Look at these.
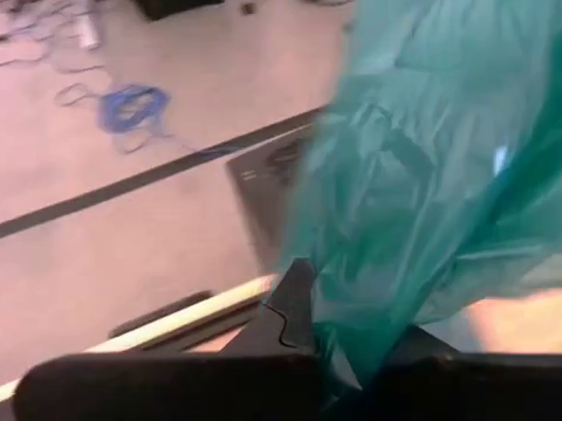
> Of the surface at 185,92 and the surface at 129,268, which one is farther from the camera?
the surface at 185,92
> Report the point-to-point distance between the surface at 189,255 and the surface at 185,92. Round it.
3 ft
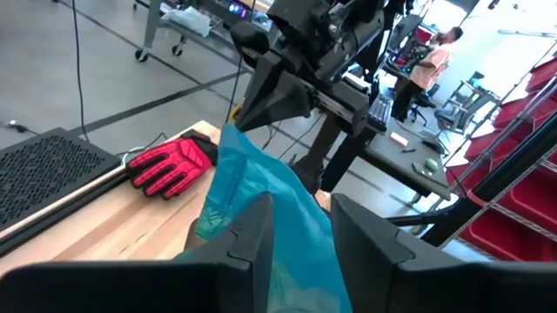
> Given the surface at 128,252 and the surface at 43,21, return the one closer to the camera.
the surface at 128,252
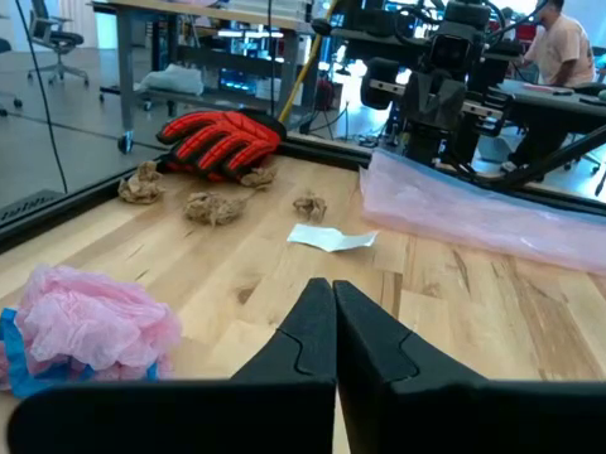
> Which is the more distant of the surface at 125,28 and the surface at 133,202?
the surface at 125,28
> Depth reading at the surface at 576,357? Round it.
1 ft
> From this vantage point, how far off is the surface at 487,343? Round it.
1 ft
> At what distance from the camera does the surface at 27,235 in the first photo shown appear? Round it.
5 ft
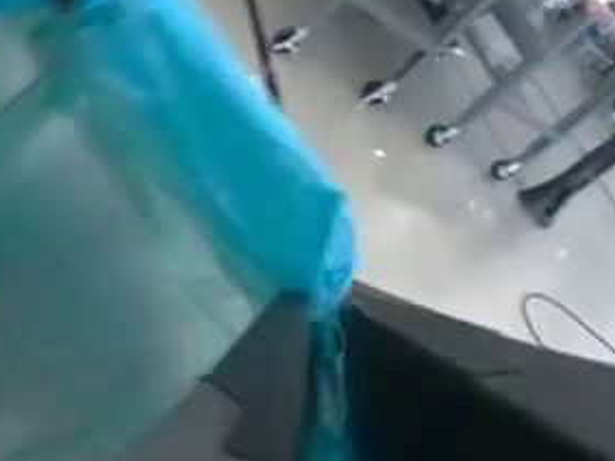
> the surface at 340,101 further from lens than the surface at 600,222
no
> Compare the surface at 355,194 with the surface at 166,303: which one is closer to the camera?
the surface at 166,303
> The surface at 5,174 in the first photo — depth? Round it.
5 ft
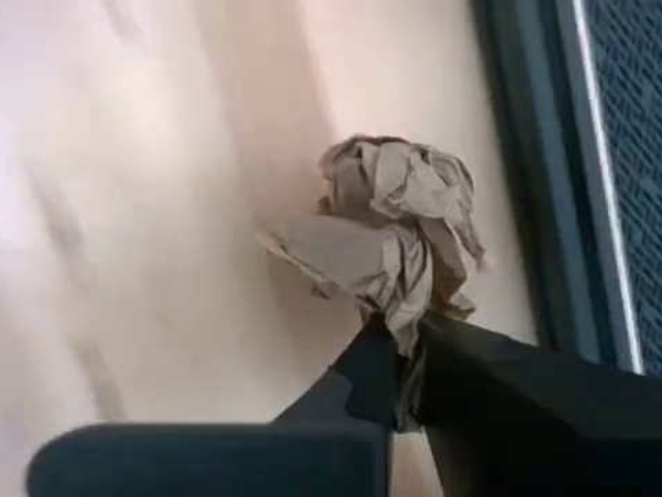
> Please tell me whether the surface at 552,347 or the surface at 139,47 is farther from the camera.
the surface at 552,347
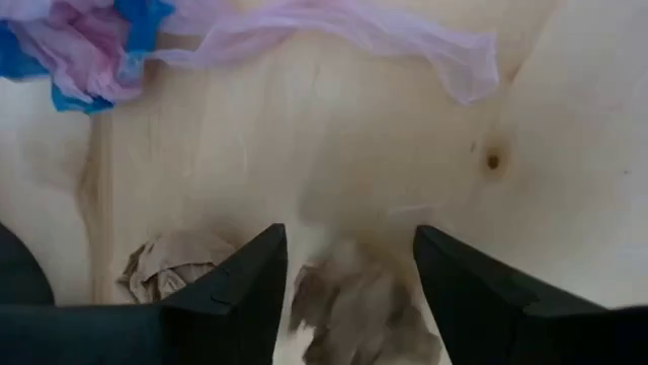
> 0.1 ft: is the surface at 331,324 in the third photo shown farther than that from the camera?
yes
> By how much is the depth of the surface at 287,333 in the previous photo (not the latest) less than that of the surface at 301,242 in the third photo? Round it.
1 ft
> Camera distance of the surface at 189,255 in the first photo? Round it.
4 ft
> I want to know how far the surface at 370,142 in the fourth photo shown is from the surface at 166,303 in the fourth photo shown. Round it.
10 ft
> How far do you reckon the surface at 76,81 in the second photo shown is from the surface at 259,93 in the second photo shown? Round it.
9 ft
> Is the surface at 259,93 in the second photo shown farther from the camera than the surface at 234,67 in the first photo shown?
no
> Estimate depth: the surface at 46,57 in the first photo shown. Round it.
7 ft
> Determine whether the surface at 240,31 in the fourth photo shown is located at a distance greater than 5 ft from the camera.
yes
